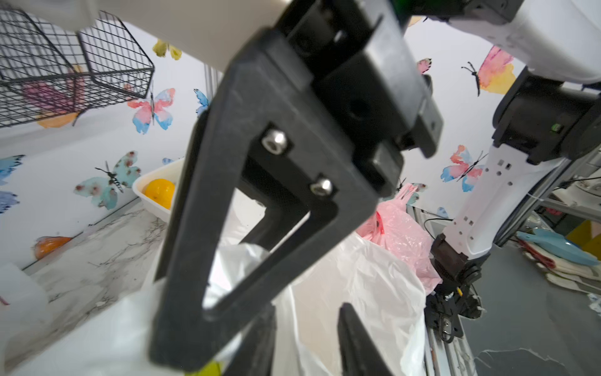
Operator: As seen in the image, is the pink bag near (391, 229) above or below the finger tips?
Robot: above
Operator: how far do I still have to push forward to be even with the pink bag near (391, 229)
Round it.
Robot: 27cm
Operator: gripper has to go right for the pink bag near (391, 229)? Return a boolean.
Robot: true
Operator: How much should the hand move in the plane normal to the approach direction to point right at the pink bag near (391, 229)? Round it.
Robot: right 17cm, then down 15cm
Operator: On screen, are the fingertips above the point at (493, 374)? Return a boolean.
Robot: true
